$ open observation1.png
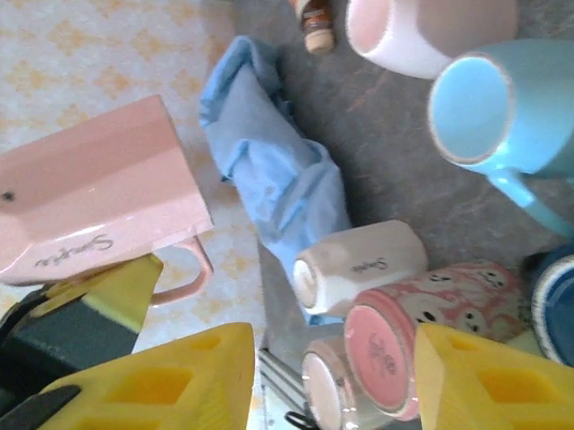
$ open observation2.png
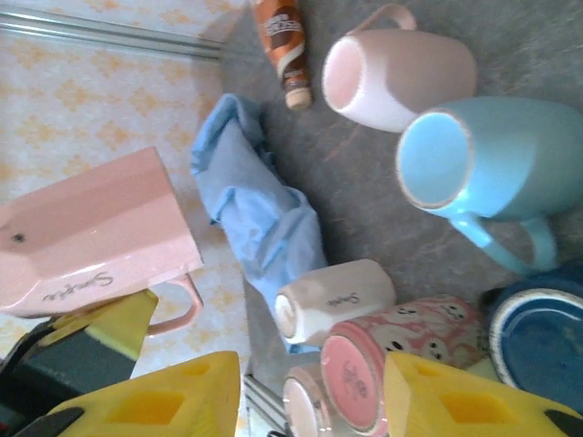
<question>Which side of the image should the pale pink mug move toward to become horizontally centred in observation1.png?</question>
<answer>left</answer>
